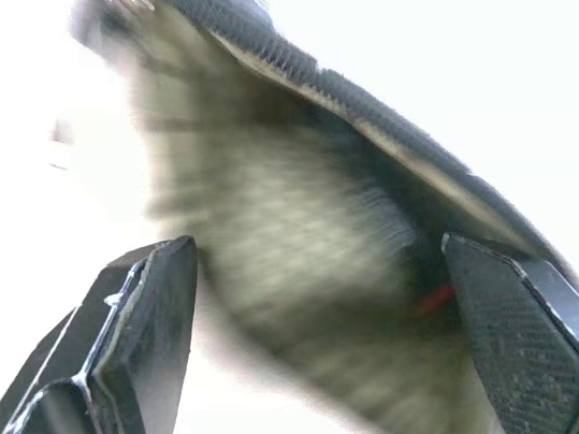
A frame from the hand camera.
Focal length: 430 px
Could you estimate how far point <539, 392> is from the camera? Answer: Roughly 64 millimetres from the viewpoint.
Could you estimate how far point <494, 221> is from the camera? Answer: Roughly 80 millimetres from the viewpoint.
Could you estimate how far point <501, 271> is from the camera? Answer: Roughly 73 millimetres from the viewpoint.
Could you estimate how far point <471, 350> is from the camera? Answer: Roughly 86 millimetres from the viewpoint.
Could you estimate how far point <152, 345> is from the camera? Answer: Roughly 63 millimetres from the viewpoint.
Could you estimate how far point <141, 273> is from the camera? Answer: Roughly 68 millimetres from the viewpoint.
